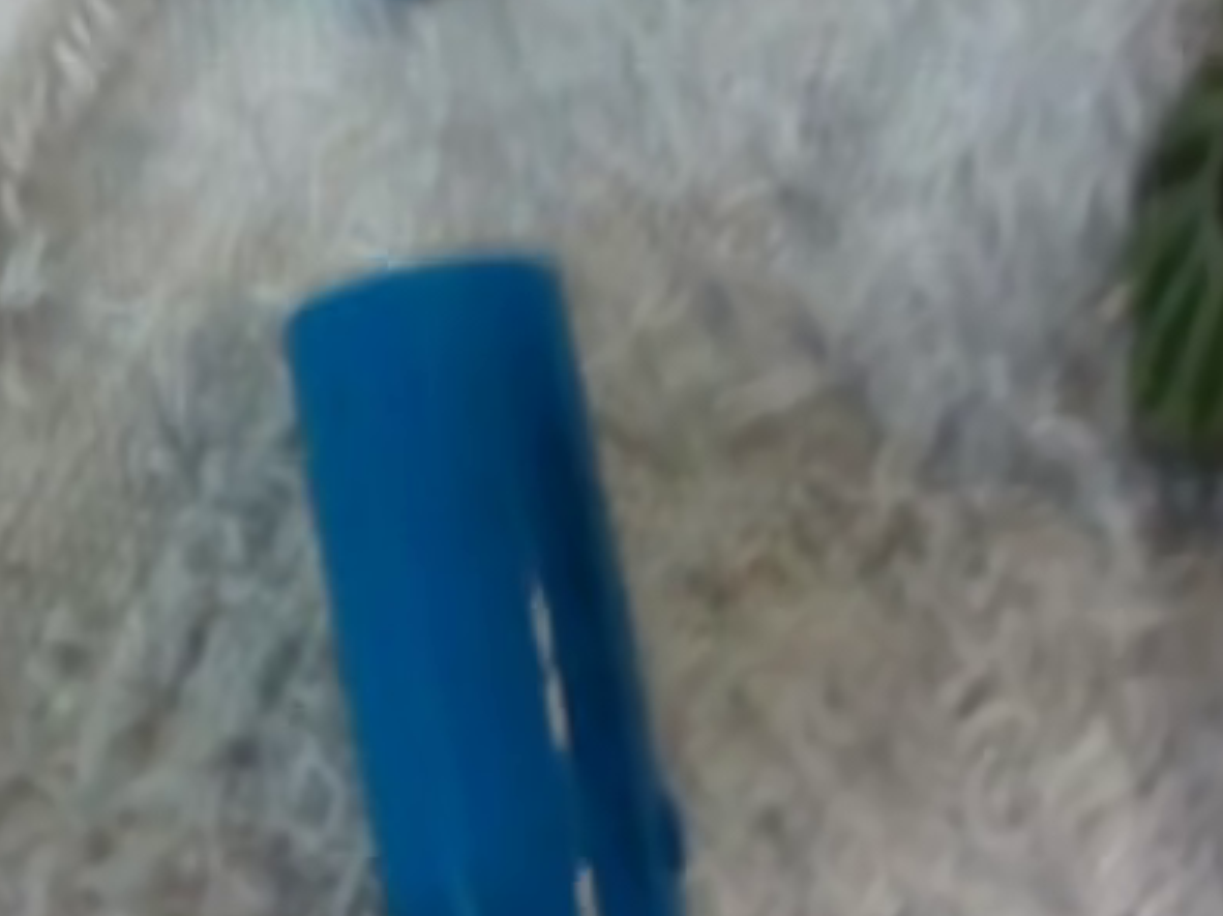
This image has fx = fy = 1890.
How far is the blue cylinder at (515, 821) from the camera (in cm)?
11.5
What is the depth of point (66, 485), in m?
0.125
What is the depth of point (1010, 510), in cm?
12.6
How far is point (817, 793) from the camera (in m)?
0.125
